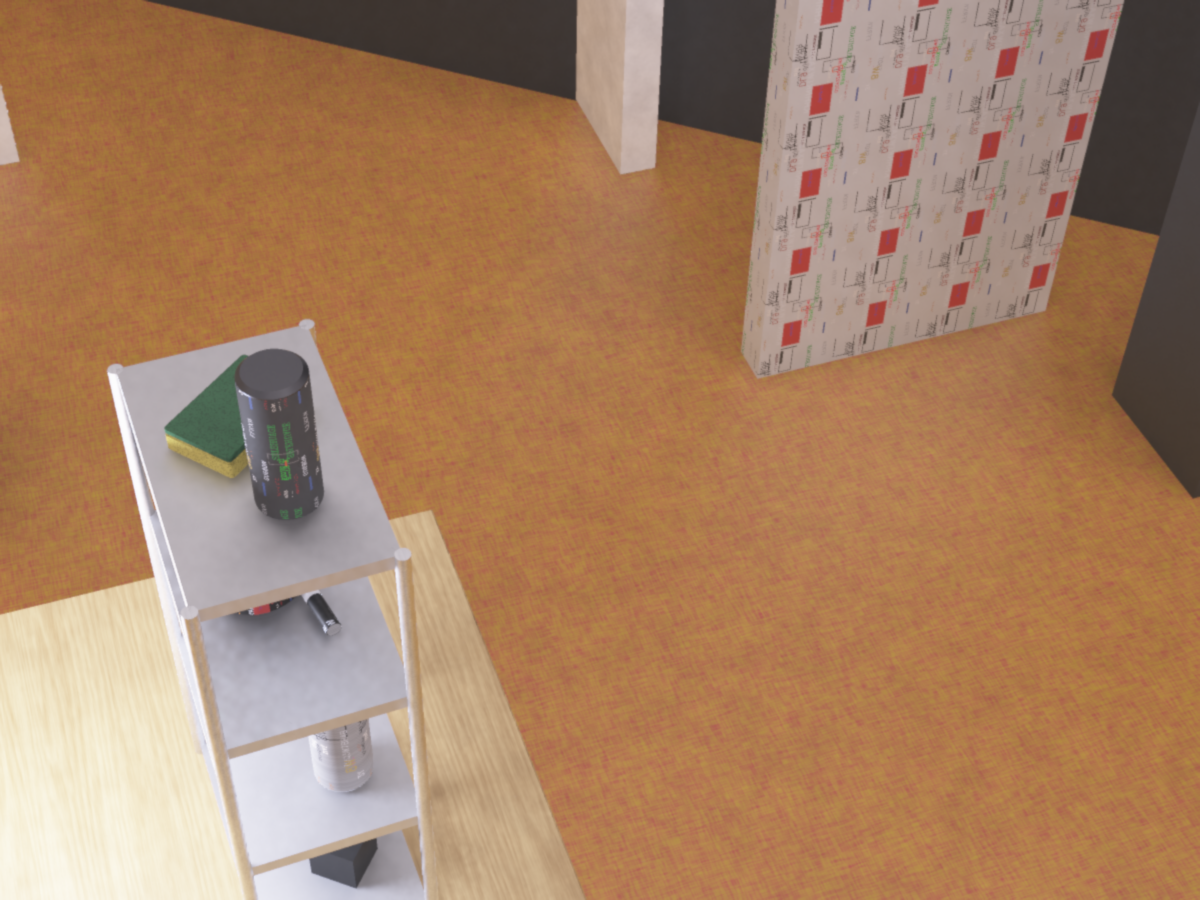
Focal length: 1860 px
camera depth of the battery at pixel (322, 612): 155 cm
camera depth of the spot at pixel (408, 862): 180 cm
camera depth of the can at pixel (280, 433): 134 cm
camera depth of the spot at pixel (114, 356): 319 cm
